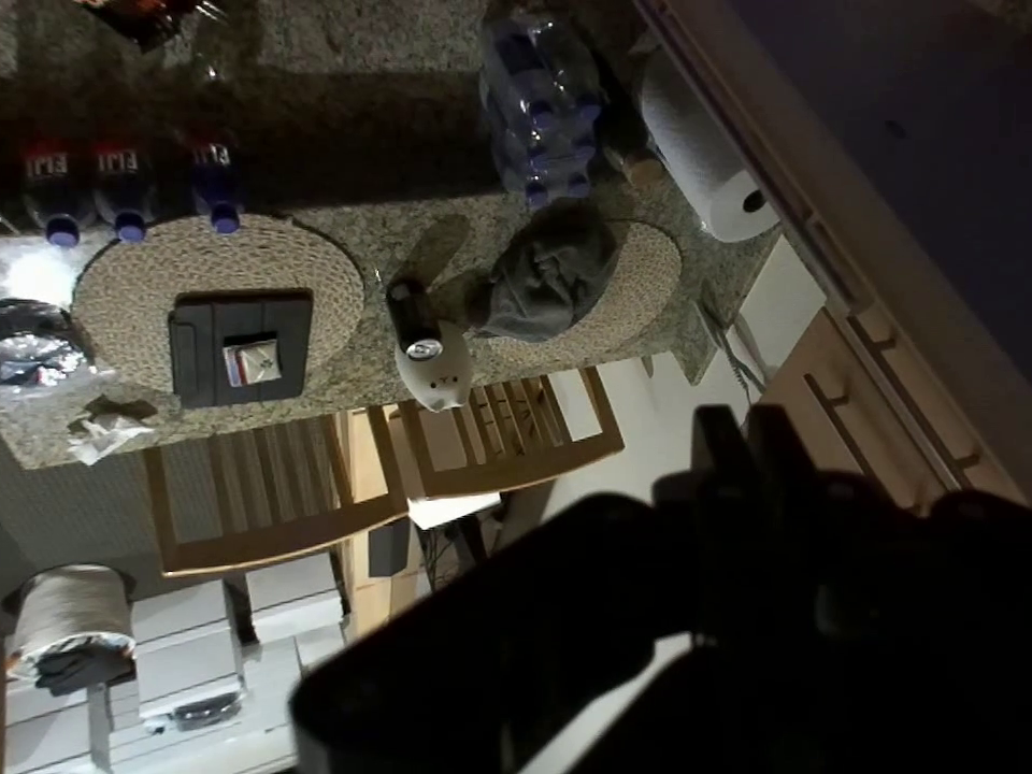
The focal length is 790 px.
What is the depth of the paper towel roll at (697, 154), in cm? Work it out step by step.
Physical span ≈ 28.8 cm
Endpoints: (646, 72), (750, 238)
Span in pixels = sqrt((750 - 646)^2 + (238 - 72)^2) = 196 px
Distance = focal length * physical span / span in pixels = 790 * 28.8 / 196 = 116.1 cm
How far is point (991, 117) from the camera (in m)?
0.339
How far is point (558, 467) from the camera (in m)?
1.683
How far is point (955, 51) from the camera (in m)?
0.391
